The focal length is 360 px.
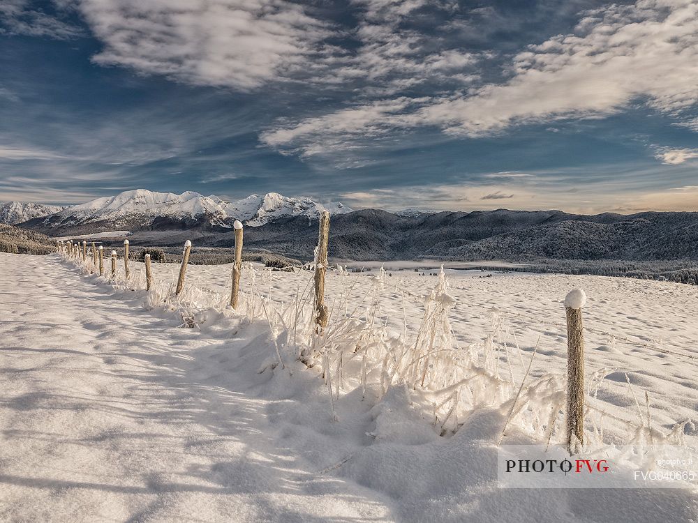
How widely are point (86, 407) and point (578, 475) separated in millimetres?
3092

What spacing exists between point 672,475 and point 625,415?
1.55 m

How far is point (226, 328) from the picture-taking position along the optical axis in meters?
5.16

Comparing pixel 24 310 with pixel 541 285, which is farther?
pixel 541 285

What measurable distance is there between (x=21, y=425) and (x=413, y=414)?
8.32 feet

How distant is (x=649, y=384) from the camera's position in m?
3.91

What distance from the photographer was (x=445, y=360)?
2947 millimetres

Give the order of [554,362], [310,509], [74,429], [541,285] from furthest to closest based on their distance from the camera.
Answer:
[541,285]
[554,362]
[74,429]
[310,509]

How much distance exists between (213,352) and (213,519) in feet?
9.00

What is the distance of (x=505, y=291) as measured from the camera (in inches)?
556

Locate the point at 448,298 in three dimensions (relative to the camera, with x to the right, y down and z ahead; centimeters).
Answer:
(77, 29, 280)

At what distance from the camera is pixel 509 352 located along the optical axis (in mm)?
4930

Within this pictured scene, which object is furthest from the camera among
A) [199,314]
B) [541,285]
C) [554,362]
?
[541,285]

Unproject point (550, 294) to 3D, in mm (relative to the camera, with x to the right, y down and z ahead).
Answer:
(7543, 1242, 13555)

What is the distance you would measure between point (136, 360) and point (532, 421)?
357 centimetres

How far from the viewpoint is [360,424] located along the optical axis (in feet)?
8.61

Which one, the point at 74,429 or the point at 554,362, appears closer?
the point at 74,429

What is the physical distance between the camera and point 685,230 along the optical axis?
4847 centimetres

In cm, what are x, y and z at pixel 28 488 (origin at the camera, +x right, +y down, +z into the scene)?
(-156, 111, 176)

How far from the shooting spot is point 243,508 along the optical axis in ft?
5.72

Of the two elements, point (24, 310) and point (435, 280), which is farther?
point (435, 280)

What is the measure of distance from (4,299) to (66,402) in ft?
19.6

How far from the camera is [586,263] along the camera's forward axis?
34.0 meters
